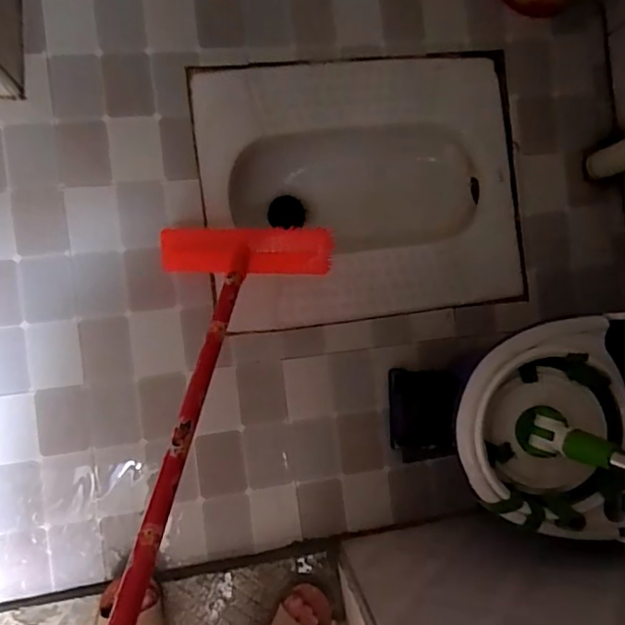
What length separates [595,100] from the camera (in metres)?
0.874

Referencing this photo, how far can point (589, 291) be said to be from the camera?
2.875ft

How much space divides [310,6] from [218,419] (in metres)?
0.661

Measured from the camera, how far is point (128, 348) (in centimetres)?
78.5

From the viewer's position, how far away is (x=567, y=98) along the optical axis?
87.9 cm

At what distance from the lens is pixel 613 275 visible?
881 millimetres

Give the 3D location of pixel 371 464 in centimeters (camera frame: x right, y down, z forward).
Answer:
(9.5, 24.6, 83.7)

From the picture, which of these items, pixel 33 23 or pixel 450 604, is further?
pixel 33 23

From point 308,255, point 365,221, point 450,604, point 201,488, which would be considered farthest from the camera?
point 365,221

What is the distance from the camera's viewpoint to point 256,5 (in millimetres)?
798

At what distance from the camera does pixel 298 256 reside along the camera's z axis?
71.7 cm

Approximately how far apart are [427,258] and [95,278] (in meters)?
0.531

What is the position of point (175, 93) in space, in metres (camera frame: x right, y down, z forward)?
(-0.211, -0.335, 0.793)

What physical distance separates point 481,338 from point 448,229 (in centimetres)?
21.5

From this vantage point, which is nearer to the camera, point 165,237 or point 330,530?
point 165,237

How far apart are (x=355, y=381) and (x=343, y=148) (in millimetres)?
411

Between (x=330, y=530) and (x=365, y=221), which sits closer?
(x=330, y=530)

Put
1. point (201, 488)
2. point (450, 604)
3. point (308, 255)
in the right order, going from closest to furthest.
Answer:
1. point (450, 604)
2. point (308, 255)
3. point (201, 488)

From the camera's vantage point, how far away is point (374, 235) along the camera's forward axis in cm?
97.6

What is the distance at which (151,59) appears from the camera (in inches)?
30.78

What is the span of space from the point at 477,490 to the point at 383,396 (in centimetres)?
24.1

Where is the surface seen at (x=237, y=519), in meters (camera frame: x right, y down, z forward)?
(-0.118, 0.323, 0.808)

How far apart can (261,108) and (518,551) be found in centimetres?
75.7
